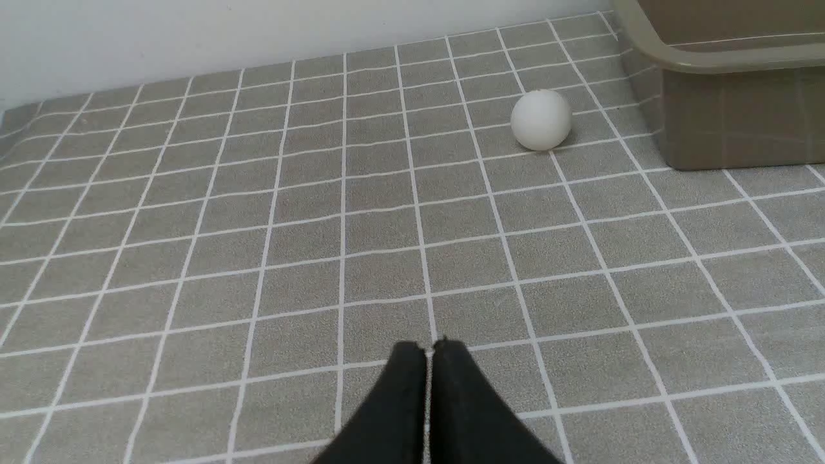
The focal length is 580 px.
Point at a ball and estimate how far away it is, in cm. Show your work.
Location: (543, 115)
Opposite edges: (541, 89), (541, 150)
Apparent size = 150 − 89 = 61 px
Real size ≈ 4.0 cm
Distance from the camera = focal length × real size ÷ apparent size = 580 × 4.0 ÷ 61 = 38.0 cm
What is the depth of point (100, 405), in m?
0.29
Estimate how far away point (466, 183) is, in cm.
38.4
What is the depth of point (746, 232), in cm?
32.4
